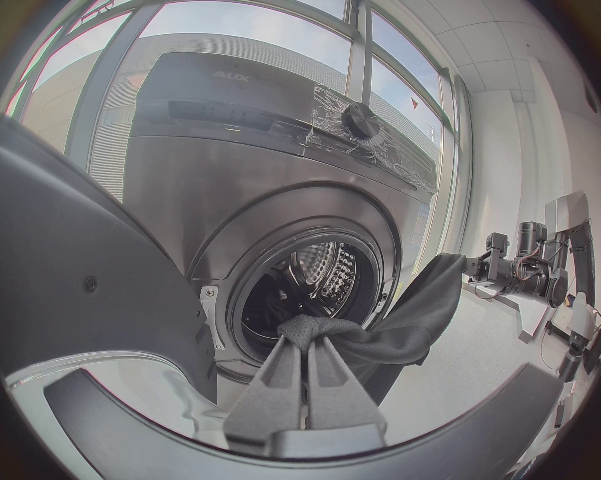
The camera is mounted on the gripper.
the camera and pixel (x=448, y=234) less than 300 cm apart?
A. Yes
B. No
A
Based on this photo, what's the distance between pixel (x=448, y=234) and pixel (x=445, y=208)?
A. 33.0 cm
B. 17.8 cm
A
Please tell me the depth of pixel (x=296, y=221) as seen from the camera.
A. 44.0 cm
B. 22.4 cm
B
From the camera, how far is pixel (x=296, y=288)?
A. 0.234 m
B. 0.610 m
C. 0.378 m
B
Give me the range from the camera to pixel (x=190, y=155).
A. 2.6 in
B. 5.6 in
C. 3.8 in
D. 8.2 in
B
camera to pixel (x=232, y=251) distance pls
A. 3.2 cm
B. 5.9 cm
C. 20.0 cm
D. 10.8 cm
C
